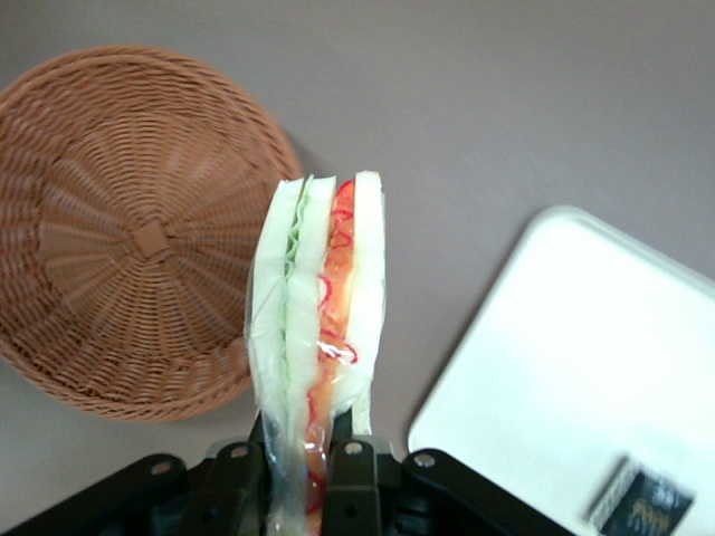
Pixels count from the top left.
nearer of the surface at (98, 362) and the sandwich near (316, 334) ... the sandwich near (316, 334)
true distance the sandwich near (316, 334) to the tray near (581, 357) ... 12.9 inches
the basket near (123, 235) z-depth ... 15.0 inches
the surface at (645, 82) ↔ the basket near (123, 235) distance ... 18.1 inches
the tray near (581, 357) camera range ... 14.9 inches
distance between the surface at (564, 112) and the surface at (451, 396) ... 10.4 inches
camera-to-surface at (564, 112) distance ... 14.1 inches
